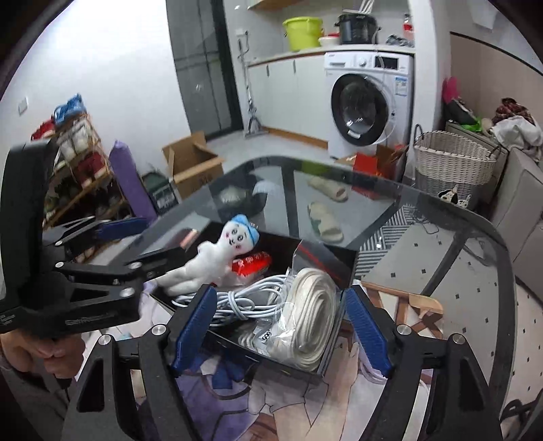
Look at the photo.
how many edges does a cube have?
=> 12 edges
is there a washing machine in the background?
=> yes, there is
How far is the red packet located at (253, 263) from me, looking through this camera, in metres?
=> about 0.208 metres
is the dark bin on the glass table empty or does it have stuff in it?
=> it's full of cables and other items.
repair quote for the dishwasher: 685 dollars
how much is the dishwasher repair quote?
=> 685 dollars
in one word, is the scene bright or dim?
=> bright
